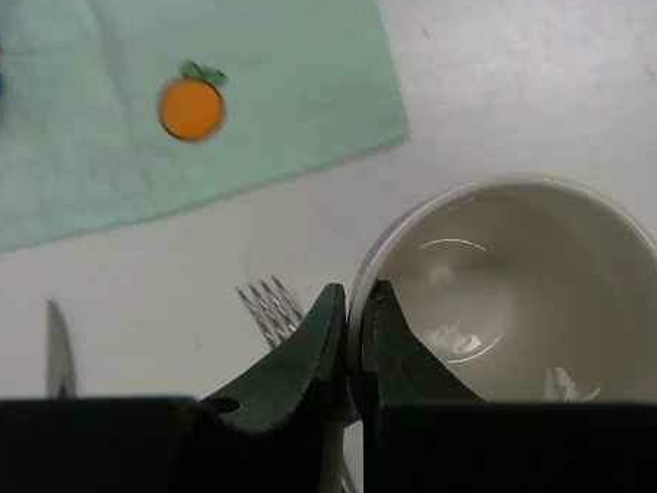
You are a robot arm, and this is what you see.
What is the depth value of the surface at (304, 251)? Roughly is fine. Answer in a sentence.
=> The camera sees the surface at (304, 251) at a depth of 304mm.
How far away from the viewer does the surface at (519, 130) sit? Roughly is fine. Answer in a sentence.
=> The camera sees the surface at (519, 130) at a depth of 278mm.
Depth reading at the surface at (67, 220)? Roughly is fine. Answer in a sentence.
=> The depth of the surface at (67, 220) is 332mm.
